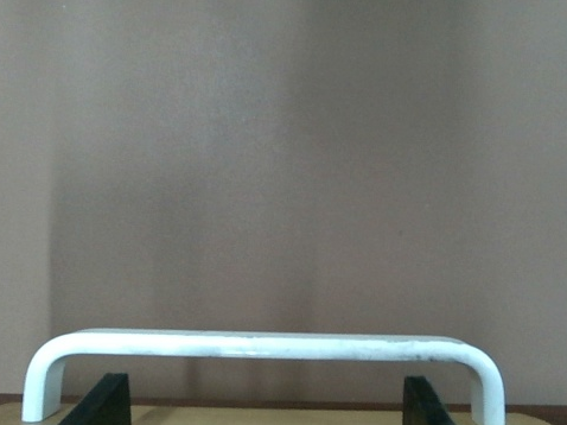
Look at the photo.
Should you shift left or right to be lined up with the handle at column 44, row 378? Easy: left.
